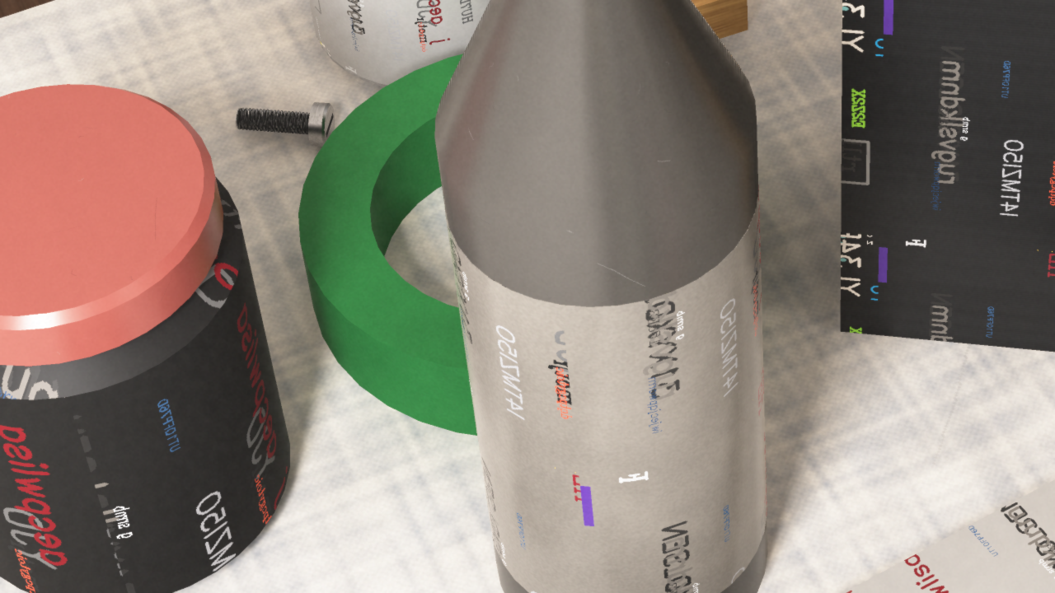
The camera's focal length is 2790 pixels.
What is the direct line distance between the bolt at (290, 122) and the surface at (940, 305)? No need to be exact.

roughly 18cm

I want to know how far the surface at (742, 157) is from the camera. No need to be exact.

52cm.

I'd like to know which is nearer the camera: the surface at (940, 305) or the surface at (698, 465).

The surface at (698, 465), by the look of it.

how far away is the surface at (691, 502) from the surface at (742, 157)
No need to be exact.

9cm

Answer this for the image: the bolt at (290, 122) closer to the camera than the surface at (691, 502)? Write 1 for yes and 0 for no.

0

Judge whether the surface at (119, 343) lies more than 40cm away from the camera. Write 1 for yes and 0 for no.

1

